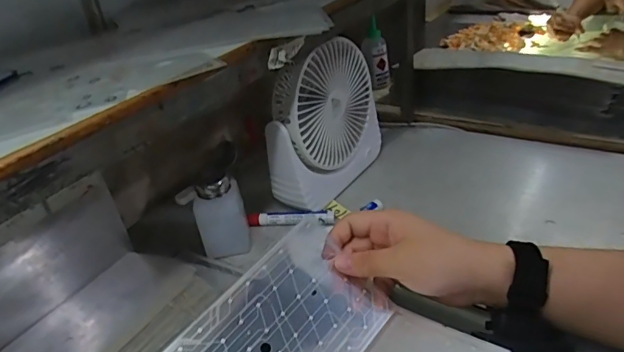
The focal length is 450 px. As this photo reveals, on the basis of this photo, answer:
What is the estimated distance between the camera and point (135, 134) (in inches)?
12.85

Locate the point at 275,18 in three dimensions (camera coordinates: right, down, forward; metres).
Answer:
(-0.037, -0.160, 0.456)

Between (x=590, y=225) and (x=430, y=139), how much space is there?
279 mm

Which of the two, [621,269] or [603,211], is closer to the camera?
[621,269]

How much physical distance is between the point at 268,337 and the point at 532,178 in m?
0.436

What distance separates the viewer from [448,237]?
1.226 feet

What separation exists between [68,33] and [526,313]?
57.2 cm

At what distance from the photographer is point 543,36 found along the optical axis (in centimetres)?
124.4

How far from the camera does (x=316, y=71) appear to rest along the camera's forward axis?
54.0 cm

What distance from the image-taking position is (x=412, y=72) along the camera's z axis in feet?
2.566

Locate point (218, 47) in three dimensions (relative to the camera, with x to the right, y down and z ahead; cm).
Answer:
(-8.2, -11.3, 39.6)

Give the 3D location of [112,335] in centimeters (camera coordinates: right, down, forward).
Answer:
(-18.8, 15.1, 42.1)

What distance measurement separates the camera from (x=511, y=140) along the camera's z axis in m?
0.706

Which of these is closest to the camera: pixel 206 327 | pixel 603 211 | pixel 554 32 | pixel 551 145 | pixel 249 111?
pixel 206 327

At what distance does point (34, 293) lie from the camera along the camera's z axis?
46.1cm

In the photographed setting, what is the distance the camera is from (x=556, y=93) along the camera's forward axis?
2.305 feet

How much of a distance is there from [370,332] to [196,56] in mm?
276

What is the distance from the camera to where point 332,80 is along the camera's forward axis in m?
0.571

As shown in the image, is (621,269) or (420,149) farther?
(420,149)

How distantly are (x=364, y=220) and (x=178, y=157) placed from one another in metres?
0.448

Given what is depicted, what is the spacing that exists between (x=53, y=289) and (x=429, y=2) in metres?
1.520

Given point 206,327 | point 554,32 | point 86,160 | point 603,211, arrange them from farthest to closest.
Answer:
point 554,32, point 603,211, point 206,327, point 86,160

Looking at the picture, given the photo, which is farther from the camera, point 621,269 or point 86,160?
point 621,269
